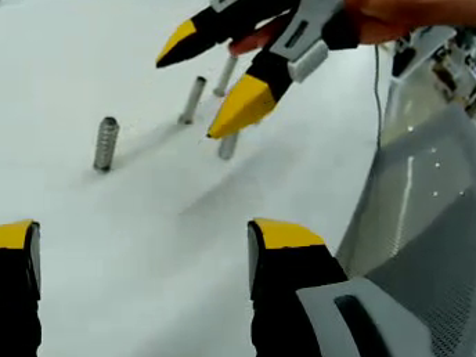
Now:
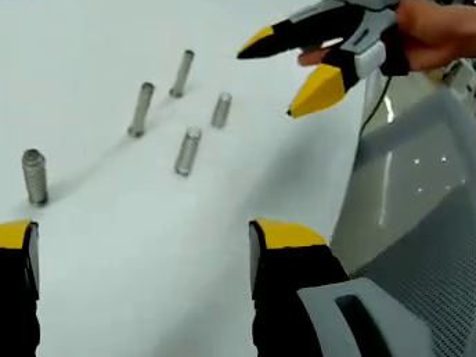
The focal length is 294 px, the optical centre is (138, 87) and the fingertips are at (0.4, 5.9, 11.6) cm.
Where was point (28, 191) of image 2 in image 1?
[96, 155]
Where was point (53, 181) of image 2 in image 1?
[117, 152]
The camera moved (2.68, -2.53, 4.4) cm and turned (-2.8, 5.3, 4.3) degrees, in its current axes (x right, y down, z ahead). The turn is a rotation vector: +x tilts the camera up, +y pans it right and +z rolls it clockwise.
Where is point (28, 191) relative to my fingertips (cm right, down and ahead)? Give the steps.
Match in image 1: (96, 155)
Lens distortion: too large to triangulate
Depth ≈ 19.4 cm
Right of the camera ≈ -8.1 cm
Down from the camera ≈ 7.6 cm
From the fingertips = (right, down, depth) − fingertips = (-8.1, 7.6, 19.4) − (0.4, 5.9, 11.6) = (-8.5, 1.7, 7.8) cm
Would closing now pinch that exact spot? no
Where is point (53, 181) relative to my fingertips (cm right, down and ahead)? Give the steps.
Match in image 1: (117, 152)
Lens distortion: too large to triangulate
Depth ≈ 22.3 cm
Right of the camera ≈ -6.9 cm
Down from the camera ≈ 7.7 cm
From the fingertips = (right, down, depth) − fingertips = (-6.9, 7.7, 22.3) − (0.4, 5.9, 11.6) = (-7.3, 1.8, 10.7) cm
Would closing now pinch that exact spot? no
